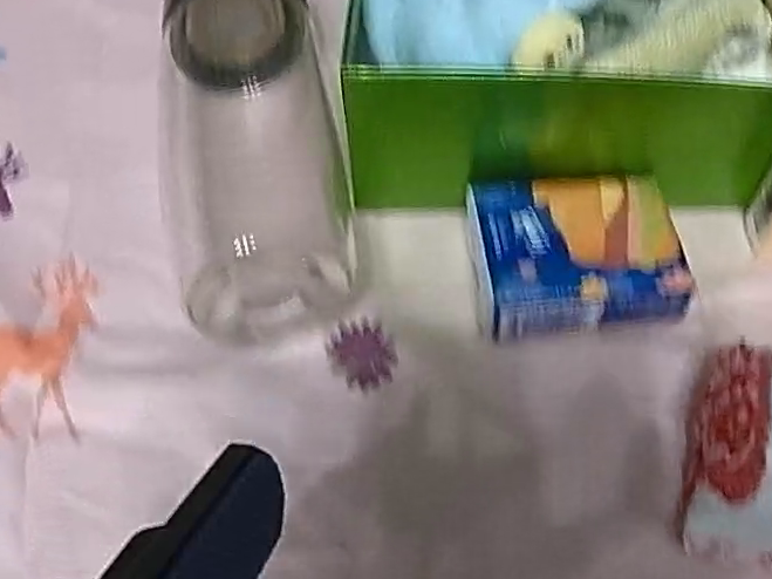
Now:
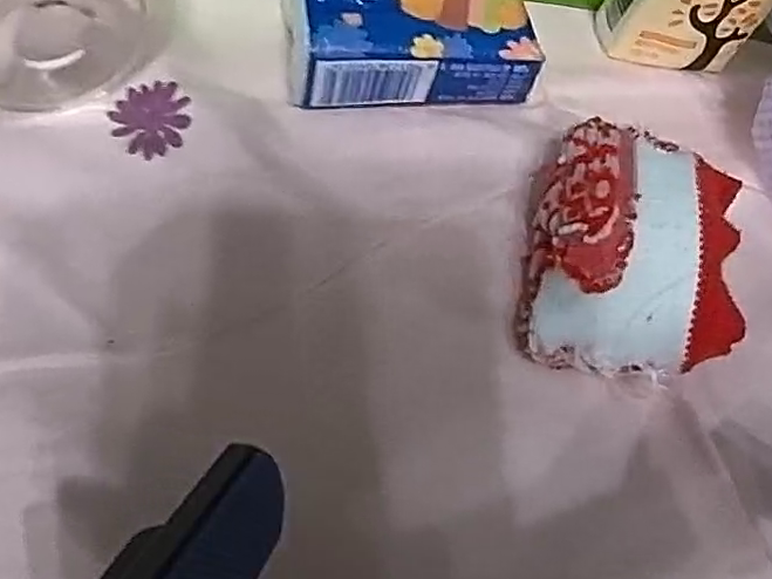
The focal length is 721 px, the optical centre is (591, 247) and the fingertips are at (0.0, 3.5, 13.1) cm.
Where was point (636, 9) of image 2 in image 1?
out of view
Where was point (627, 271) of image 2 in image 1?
[761, 485]
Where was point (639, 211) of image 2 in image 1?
[771, 433]
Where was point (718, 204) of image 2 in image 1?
out of view
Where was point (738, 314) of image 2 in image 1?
out of view
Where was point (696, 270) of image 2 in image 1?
out of view
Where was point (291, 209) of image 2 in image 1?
[488, 435]
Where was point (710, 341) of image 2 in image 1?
out of view
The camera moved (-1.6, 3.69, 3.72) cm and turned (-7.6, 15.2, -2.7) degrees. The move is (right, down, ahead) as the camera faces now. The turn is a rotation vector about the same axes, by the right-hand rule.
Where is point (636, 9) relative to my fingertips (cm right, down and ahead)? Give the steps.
In image 1: out of view, so can't triangulate
Depth by eye ≈ 23.9 cm
Right of the camera ≈ 1.6 cm
Down from the camera ≈ -8.2 cm
From the fingertips = (right, down, depth) - fingertips = (1.6, -8.2, 23.9) - (0.0, 3.5, 13.1) = (1.6, -11.7, 10.8) cm
If I closed now, would that point be between the fingertips? no
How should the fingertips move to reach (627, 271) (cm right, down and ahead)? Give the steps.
In image 1: (761, 485)
Lens distortion: too large to triangulate
Depth by eye ≈ 16.6 cm
Right of the camera = (x - centre x) · depth / focal length = (627 - 591) · 16.6 / 721 = 0.8 cm
Down from the camera = (y - centre y) · depth / focal length = (271 - 247) · 16.6 / 721 = 0.6 cm
From the fingertips = (right, down, depth) - fingertips = (0.8, 0.6, 16.6) - (0.0, 3.5, 13.1) = (0.8, -2.9, 3.5) cm
If I closed now, would that point be between the fingertips? no
